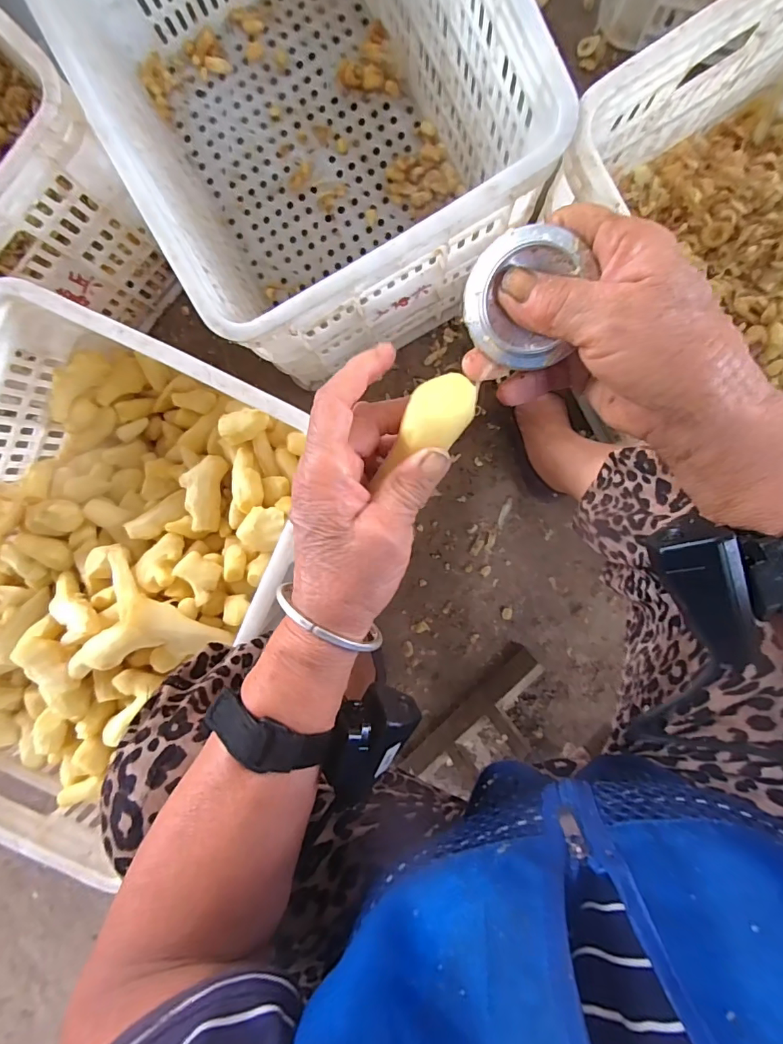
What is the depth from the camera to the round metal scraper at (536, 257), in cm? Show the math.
Opposite edges: (533, 223), (533, 371)
Physical span across the line of sight: about 7.4 cm
Apparent span = 371 - 223 = 148 px
Focal length: about 470 px
Distance from the camera = focal length * physical span / apparent span = 470 * 7.4 / 148 = 23.5 cm
